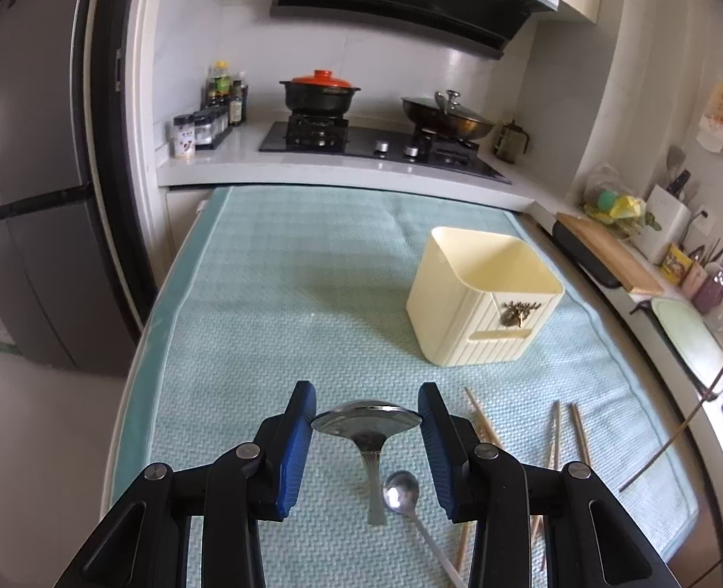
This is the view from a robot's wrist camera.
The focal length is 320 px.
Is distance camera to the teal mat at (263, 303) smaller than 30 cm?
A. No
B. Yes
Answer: A. No
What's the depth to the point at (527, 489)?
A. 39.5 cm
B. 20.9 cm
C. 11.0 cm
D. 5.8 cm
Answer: D. 5.8 cm
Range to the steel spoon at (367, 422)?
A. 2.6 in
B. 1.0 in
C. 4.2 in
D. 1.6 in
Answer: C. 4.2 in
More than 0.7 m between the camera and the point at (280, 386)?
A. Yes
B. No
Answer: B. No
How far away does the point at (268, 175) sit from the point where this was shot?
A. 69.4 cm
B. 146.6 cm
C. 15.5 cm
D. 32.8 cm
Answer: A. 69.4 cm
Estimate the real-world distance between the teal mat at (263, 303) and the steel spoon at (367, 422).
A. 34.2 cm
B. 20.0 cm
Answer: A. 34.2 cm
